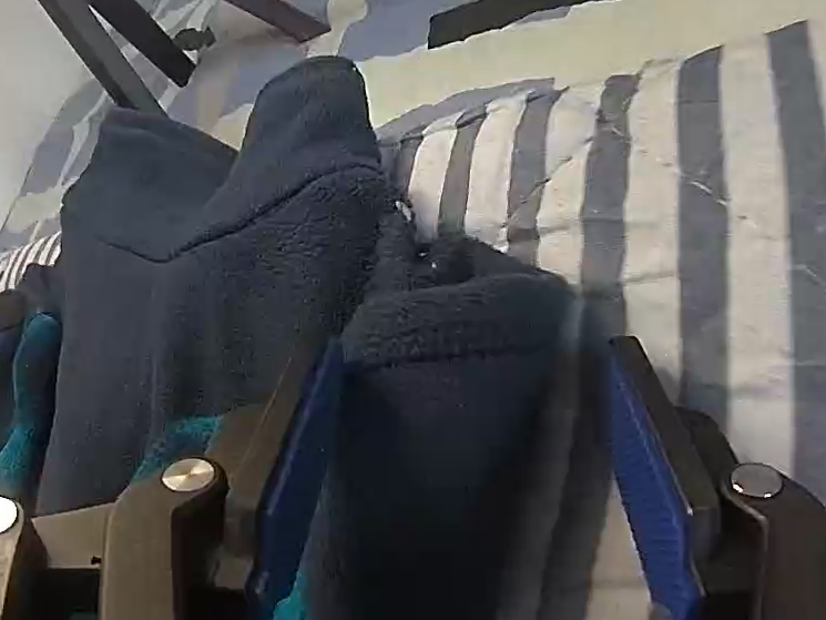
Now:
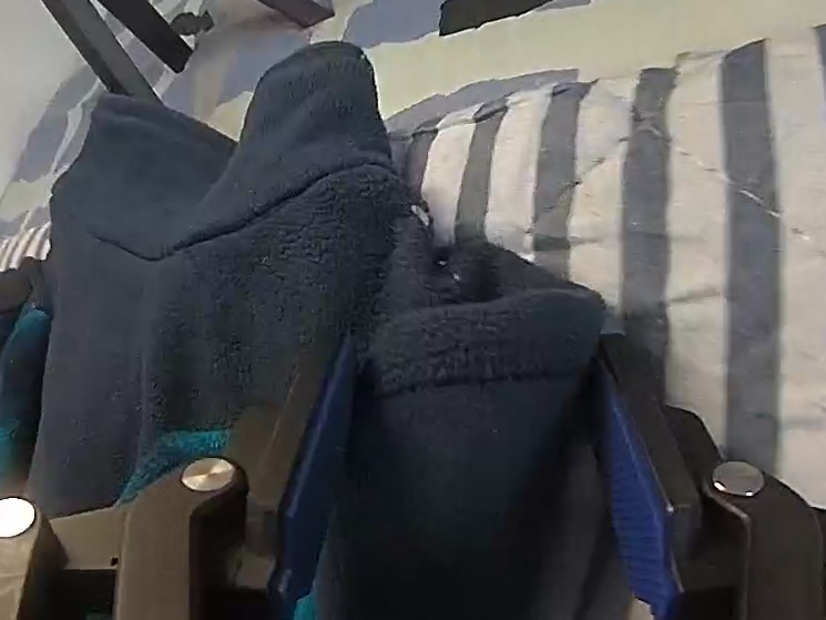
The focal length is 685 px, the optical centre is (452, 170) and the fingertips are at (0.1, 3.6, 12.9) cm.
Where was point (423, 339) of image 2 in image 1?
[397, 320]
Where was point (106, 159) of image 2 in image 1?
[115, 169]
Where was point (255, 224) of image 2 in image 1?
[256, 224]
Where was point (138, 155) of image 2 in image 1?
[145, 166]
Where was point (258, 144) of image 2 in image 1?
[258, 151]
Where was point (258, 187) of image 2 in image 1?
[258, 191]
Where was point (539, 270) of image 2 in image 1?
[510, 258]
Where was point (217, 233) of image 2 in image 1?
[221, 234]
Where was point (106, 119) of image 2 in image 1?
[114, 132]
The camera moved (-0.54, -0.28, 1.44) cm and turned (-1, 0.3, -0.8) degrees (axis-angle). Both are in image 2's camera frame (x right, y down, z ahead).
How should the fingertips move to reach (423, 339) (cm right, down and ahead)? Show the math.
Same point in image 1: (397, 320)
Lens distortion: small
Without the rotation = (397, 320) rotated by (1, -0.3, 0.8) degrees = (392, 307)
Parallax in y = 307 - 339 = -32 px
Pixels from centre = 307 - 170 = 137 px
Depth = (focal length · move down - pixels from centre · move ahead) / parallax = (685 · (-0.28) - 137 · 1.44) / (-32) = (-191.8 - 197.28) / (-32) = -389.08 / (-32) = 12.2 cm
Right of the camera = (x - centre x) · depth / focal length = (423 - 452) · 12.2 / 685 = -0.5 cm
Down from the camera = (y - centre y) · depth / focal length = (339 - 170) · 12.2 / 685 = 3.0 cm
From the fingertips = (right, down, depth) - fingertips = (-0.5, 3.0, 12.2) - (0.1, 3.6, 12.9) = (-0.6, -0.6, -0.7) cm
Between the fingers? yes
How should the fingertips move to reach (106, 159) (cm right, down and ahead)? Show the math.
Same point in image 1: (115, 169)
Lens distortion: too large to triangulate
Depth by eye ≈ 25.4 cm
Right of the camera ≈ -14.1 cm
Down from the camera ≈ -0.5 cm
From the fingertips = (right, down, depth) - fingertips = (-14.1, -0.5, 25.4) - (0.1, 3.6, 12.9) = (-14.2, -4.1, 12.5) cm
Between the fingers? no
